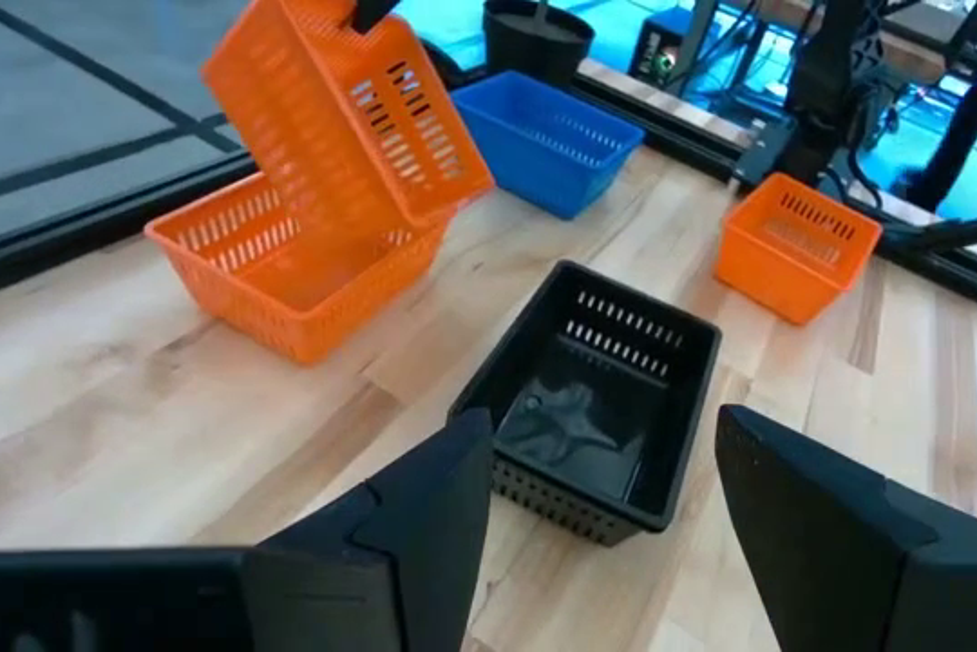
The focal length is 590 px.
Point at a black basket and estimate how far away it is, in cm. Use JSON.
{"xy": [590, 381], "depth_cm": 38.2}
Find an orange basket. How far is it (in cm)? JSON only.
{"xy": [800, 241], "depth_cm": 59.0}
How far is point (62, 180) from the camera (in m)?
1.614
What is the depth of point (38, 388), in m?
0.294
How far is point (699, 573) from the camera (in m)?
0.311
